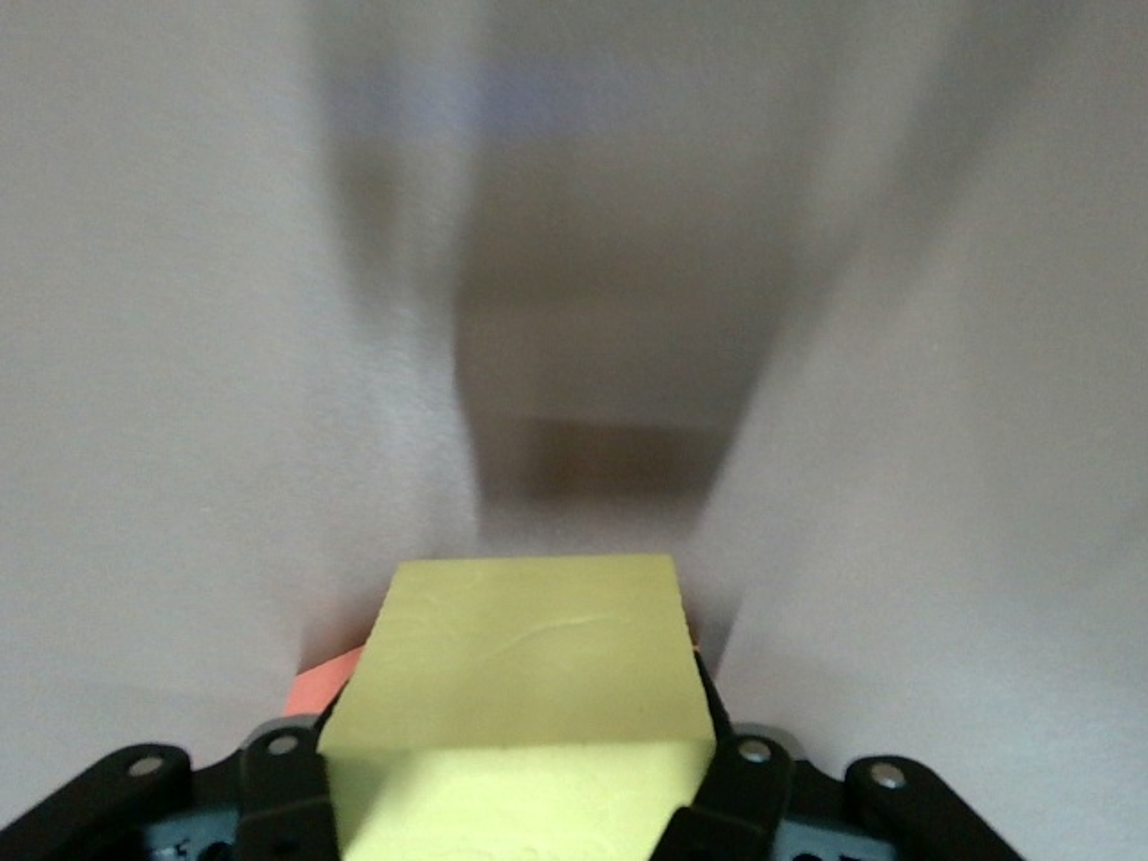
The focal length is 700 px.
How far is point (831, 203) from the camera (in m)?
0.157
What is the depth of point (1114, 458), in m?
0.199
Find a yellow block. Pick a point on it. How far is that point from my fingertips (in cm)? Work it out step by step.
Where the fingertips would meet: at (536, 701), depth ~ 16.4 cm
Yellow block: at (521, 718), depth ~ 11.6 cm
Forward = object depth - fingertip depth = 11.6 - 16.4 = -4.8 cm
Right of the fingertips ~ 0.1 cm
Down from the fingertips ~ -1.5 cm
Total distance = sqrt(forward**2 + right**2 + down**2) = sqrt((-4.8)**2 + 0.1**2 + (-1.5)**2) = 5.0 cm
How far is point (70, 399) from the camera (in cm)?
18.8
